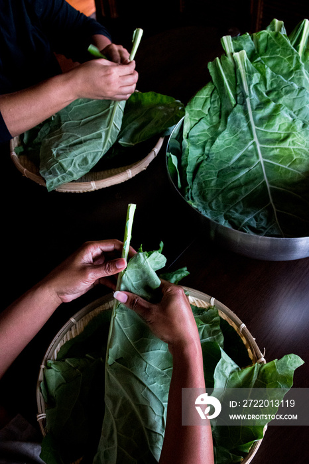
What is the depth value of the large green leaf near (79, 139)? Give it in inches. Leave out the unit. Answer: 42.9
Planning a pinch grasp: is the woven bamboo basket near (106, 305) narrower than the 30 inches finger gap? (yes/no) Answer: yes
Give an estimate of the distance between the green stalk near (120, 275) and the large green leaf near (79, 139). Give it in inches. Leave out the unit. Answer: 14.7
